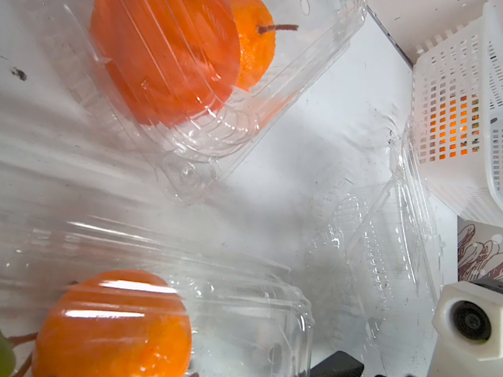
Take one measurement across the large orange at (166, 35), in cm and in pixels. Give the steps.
Physical size ≈ 6.4 cm
Edge pixels: (104, 57), (231, 13)
Size in pixels = √((231 - 104)² + (57 - 13)²) = 134 px
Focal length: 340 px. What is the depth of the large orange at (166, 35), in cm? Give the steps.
Depth = focal length · physical size / size in pixels = 340 · 6.4 / 134 = 16.2 cm
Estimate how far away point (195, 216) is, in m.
0.23
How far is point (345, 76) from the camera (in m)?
0.40
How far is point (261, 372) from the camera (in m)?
0.27
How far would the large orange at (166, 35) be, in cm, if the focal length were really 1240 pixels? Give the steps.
Depth = focal length · physical size / size in pixels = 1240 · 6.4 / 134 = 59.2 cm
